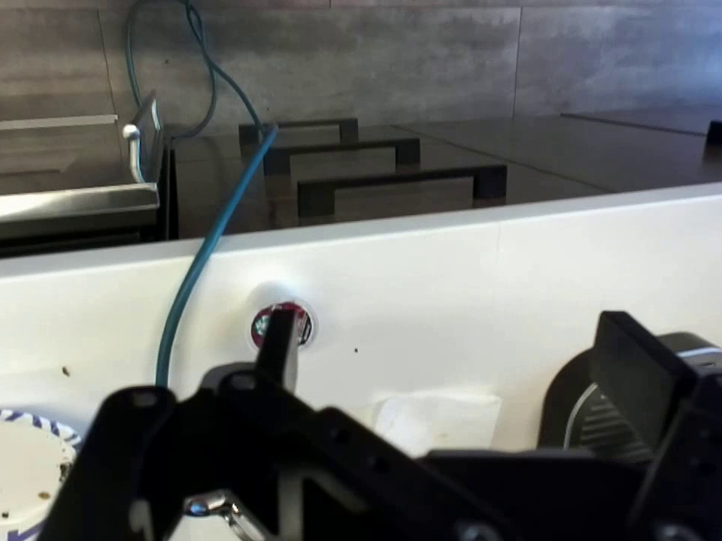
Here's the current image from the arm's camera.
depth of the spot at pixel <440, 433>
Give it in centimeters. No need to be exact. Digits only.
51
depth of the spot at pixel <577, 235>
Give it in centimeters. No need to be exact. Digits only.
49
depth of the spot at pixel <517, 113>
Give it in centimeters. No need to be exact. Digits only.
141
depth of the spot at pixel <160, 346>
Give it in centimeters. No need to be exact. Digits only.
38
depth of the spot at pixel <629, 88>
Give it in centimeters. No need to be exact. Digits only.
148
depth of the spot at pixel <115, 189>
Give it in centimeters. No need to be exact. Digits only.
40
